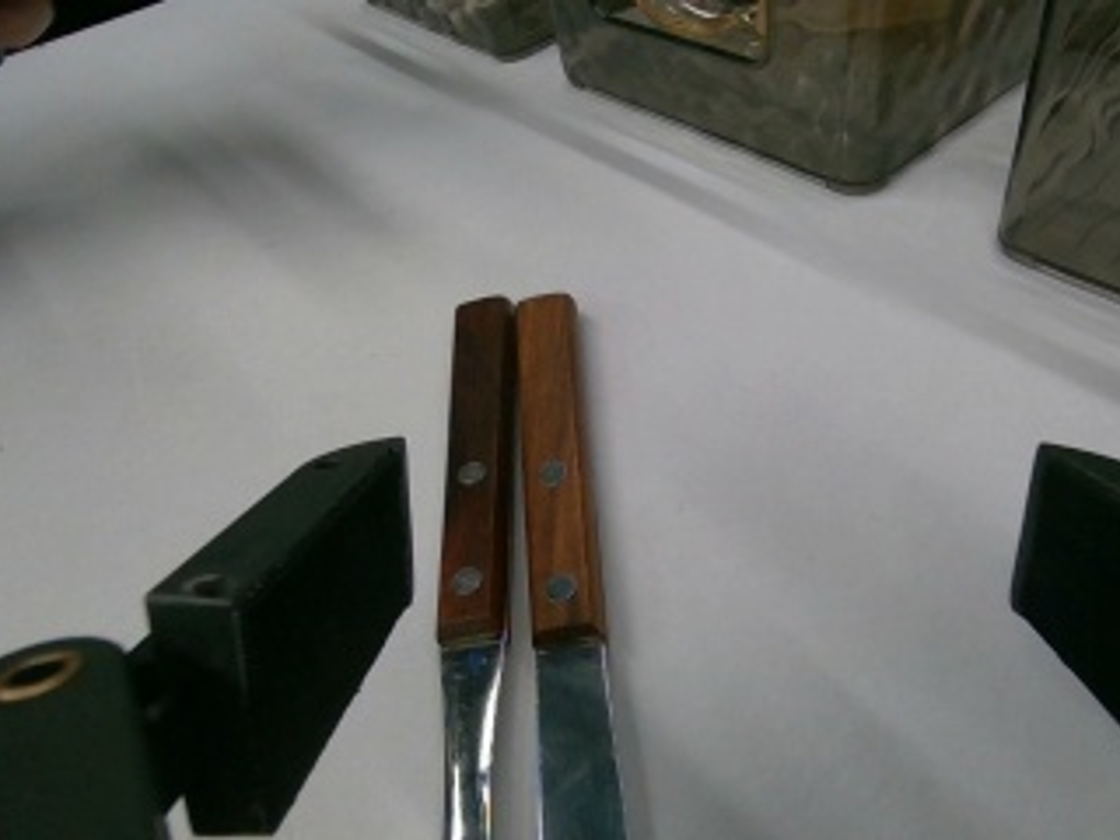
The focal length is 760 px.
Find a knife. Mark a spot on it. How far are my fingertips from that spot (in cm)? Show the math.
Where the fingertips would meet: at (696, 464), depth ≈ 11.2 cm
Knife: at (568, 603), depth ≈ 14.0 cm
Forward = object depth − fingertip depth = 14.0 − 11.2 = 2.8 cm
Right of the fingertips ≈ -2.1 cm
Down from the fingertips ≈ 2.7 cm
Straight-line distance = √(forward² + right² + down²) = √(2.8² + (-2.1)² + 2.7²) = 4.4 cm
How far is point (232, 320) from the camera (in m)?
0.23
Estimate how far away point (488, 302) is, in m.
0.20
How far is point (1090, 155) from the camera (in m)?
0.17
